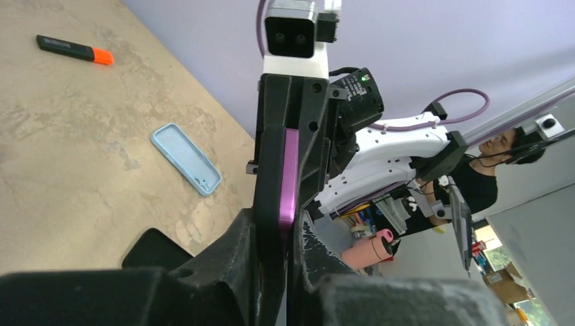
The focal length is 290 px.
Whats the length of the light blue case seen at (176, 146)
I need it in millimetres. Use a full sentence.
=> The true length of the light blue case seen at (176, 146), not its pixel size, is 153mm.
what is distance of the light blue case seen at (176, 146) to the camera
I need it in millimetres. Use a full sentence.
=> The z-distance from the camera to the light blue case seen at (176, 146) is 561mm.
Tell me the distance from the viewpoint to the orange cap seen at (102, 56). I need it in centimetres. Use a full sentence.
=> From where the picture was taken, the orange cap seen at (102, 56) is about 50.7cm away.
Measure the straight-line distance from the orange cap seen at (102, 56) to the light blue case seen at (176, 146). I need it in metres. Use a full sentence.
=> The vector from the orange cap seen at (102, 56) to the light blue case seen at (176, 146) has a length of 0.198m.
